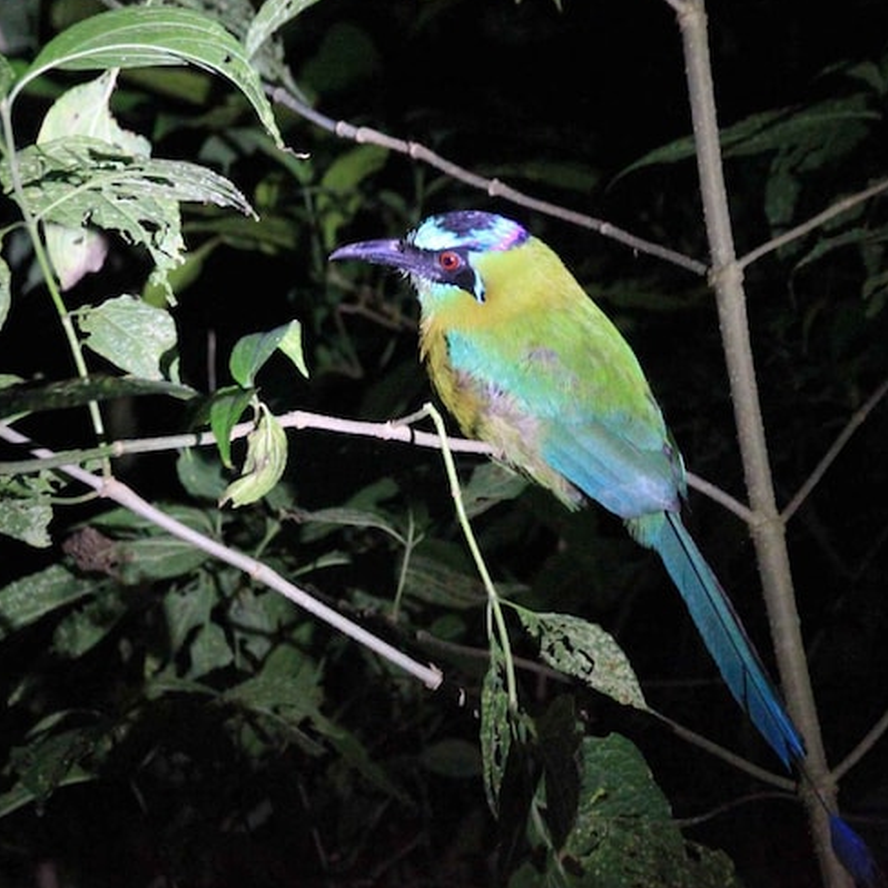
The green leaf at (157, 49) sits 827 mm from the camera.
The straight-line distance between the green leaf at (157, 49) and the thin twig at (229, 560) is 265 mm.
